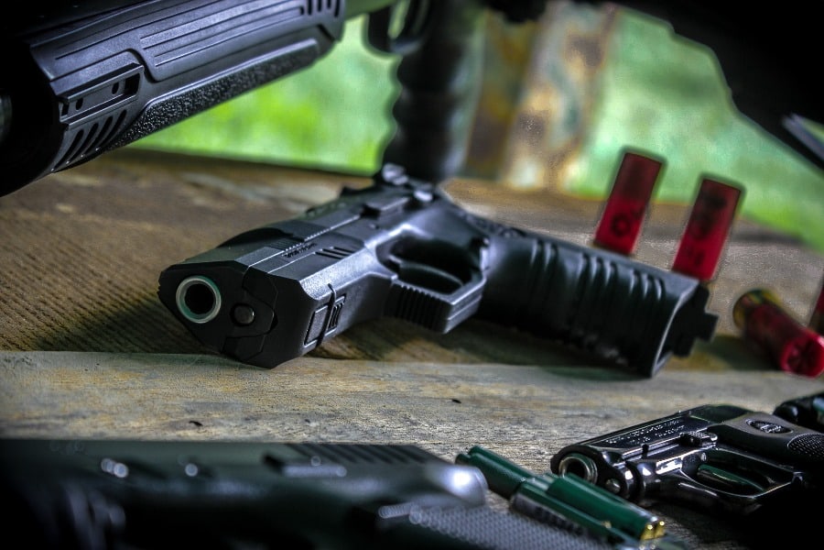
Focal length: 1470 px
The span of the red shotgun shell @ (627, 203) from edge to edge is 20 millimeters.
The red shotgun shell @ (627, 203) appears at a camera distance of 765 millimeters.
